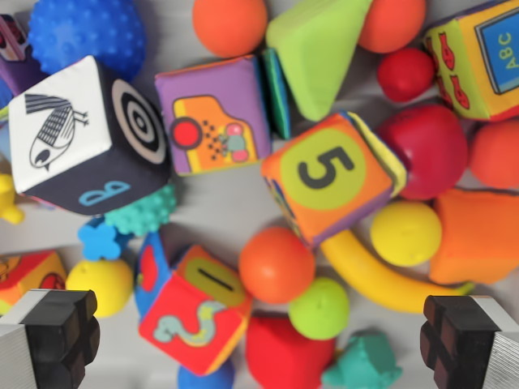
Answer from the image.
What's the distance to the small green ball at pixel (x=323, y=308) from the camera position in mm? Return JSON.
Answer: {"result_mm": 387}
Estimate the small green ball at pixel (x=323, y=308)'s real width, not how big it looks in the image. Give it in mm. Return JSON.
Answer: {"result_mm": 59}
